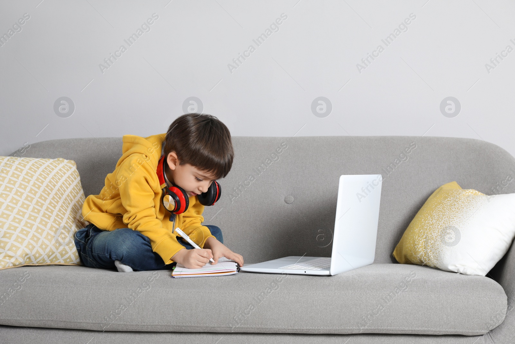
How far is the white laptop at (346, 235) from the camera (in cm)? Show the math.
Endpoints: (241, 267), (362, 266)
True size ≈ 32.8 cm
Size in the image = √((362 - 241)² + (267 - 266)²) = 121 px
Focal length ≈ 1150 px
Distance from the camera = focal length · true size / size in the image = 1150 · 32.8 / 121 = 311.7 cm
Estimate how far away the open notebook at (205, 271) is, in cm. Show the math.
Endpoints: (172, 271), (239, 266)
True size ≈ 17.9 cm
Size in the image = √((239 - 172)² + (271 - 266)²) = 67 px
Distance from the camera = focal length · true size / size in the image = 1150 · 17.9 / 67 = 307.2 cm
